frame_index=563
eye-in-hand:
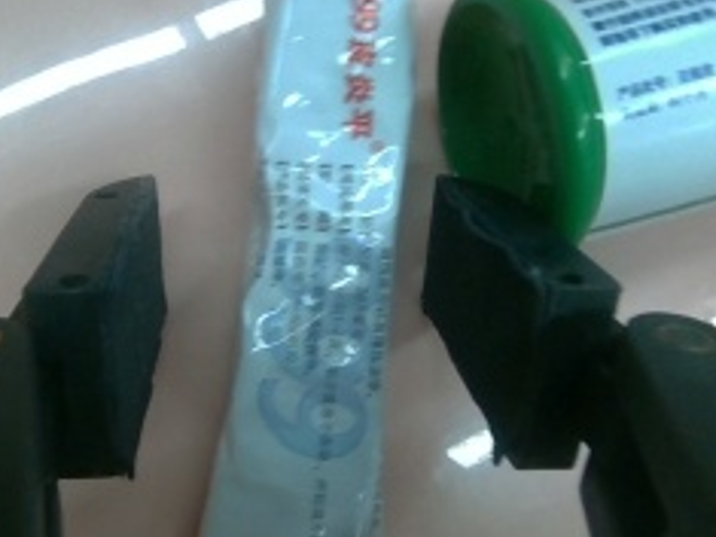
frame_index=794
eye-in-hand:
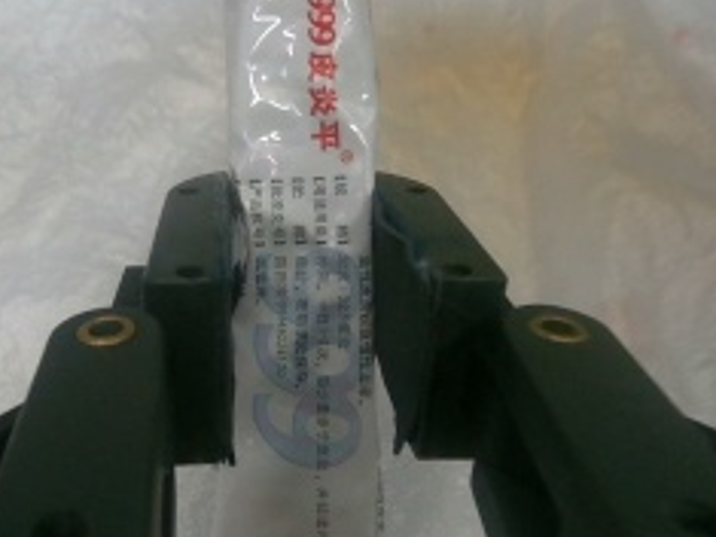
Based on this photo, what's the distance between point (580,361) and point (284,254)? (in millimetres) about 42 mm
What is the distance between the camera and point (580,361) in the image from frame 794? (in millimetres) about 76 mm
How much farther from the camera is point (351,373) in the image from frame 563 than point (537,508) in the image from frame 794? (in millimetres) 23 mm
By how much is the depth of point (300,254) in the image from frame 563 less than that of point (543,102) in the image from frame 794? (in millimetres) 90 mm
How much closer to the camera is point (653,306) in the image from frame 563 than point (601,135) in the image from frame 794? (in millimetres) 60 mm
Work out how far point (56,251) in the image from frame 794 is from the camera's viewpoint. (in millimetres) about 139 mm
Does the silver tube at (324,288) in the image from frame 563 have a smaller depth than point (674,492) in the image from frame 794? no
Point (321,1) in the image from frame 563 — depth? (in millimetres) about 97 mm
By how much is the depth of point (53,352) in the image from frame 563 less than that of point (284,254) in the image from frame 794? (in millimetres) 25 mm
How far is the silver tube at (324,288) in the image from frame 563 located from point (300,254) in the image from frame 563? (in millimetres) about 6 mm
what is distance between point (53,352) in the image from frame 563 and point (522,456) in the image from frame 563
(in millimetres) about 55 mm
